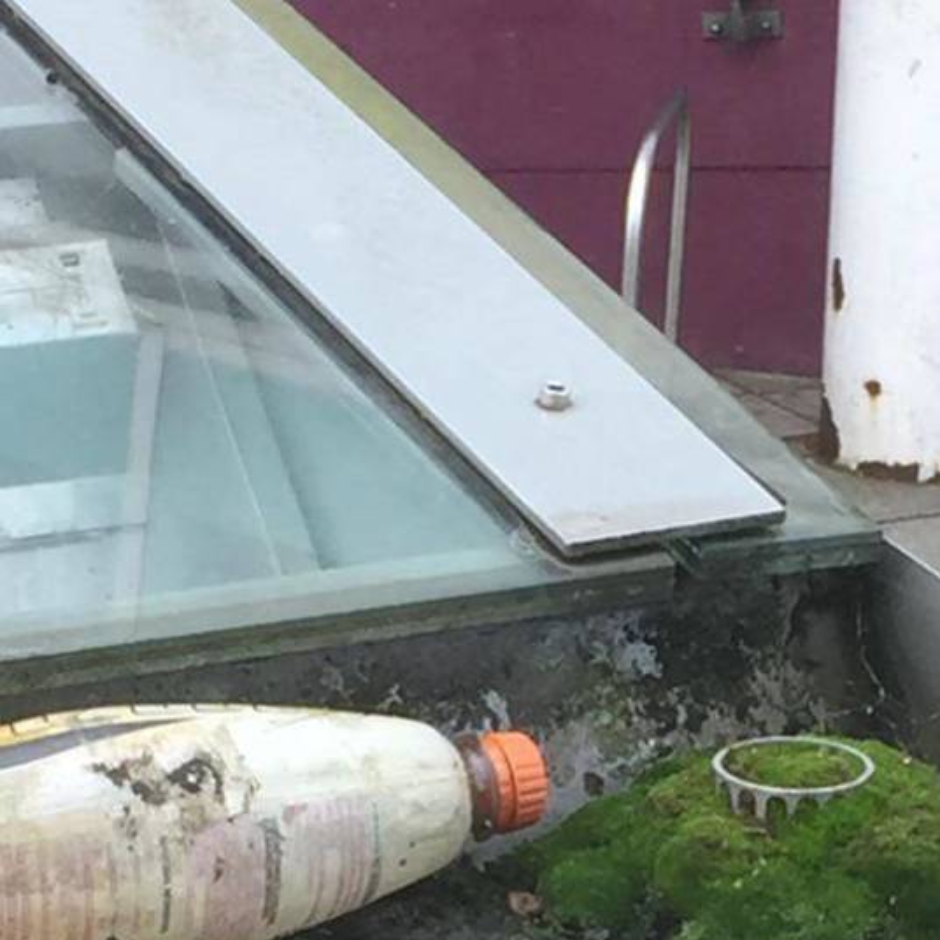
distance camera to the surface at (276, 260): 1.81 meters
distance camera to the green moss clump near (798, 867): 1.62 meters
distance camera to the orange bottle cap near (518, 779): 1.64 meters
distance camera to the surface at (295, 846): 1.59 meters
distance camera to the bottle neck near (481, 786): 1.64 meters
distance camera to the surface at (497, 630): 1.70 meters
